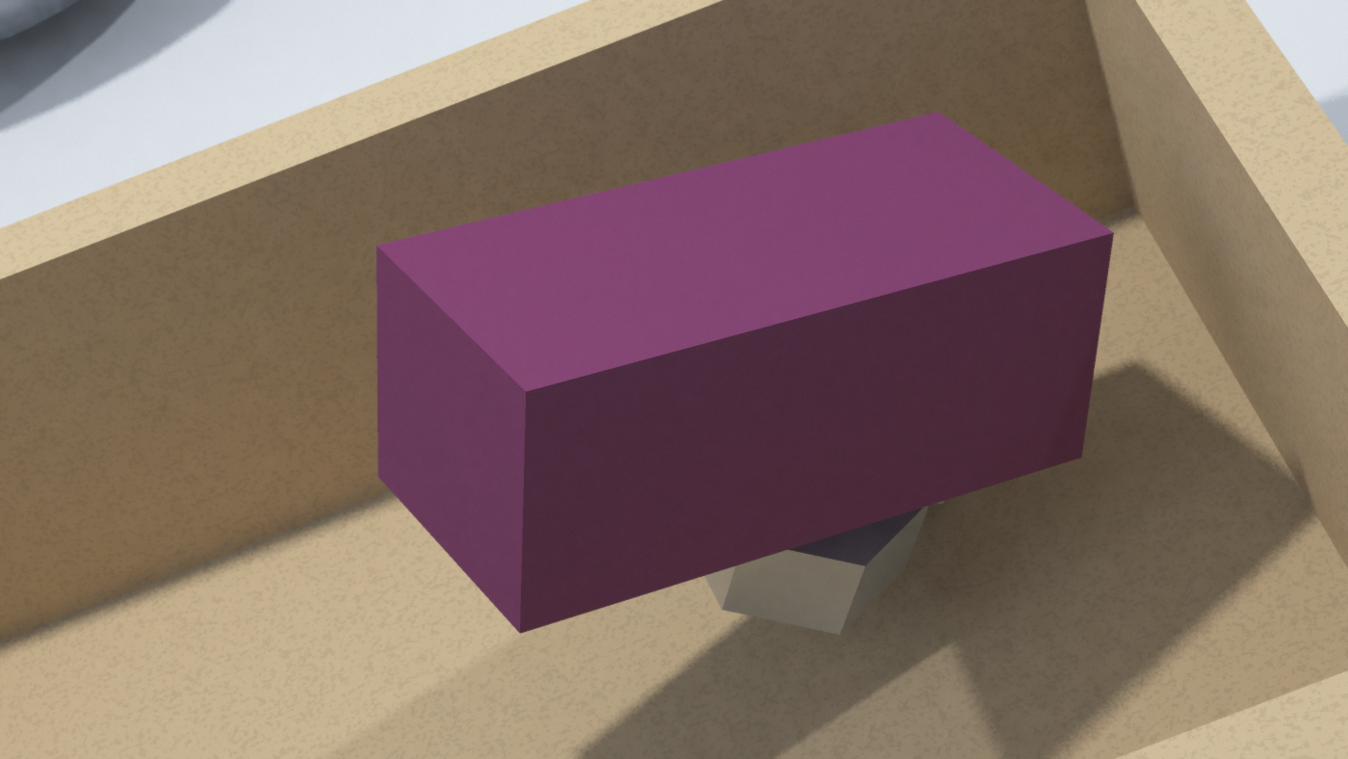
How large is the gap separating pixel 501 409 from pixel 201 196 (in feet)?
0.35

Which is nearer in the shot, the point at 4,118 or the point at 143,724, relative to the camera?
the point at 143,724

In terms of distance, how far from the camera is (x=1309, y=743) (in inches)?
13.01

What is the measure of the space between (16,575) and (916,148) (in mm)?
180

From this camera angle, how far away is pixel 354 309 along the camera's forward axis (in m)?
0.49

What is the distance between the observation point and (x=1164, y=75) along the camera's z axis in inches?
17.17

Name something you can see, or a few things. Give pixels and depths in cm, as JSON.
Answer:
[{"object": "block", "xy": [732, 361], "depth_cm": 39.3}]

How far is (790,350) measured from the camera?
39.8cm

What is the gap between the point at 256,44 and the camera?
638mm

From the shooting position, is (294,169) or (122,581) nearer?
(294,169)

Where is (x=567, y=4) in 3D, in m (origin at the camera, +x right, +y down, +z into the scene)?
(-0.022, -0.079, 0.614)

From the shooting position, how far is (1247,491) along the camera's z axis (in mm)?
458

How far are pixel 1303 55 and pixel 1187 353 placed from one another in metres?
0.08

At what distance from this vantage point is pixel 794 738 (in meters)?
0.45

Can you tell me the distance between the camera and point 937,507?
47.5 centimetres

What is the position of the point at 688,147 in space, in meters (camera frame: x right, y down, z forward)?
(0.002, -0.038, 0.484)

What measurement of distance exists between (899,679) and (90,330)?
14.5 cm
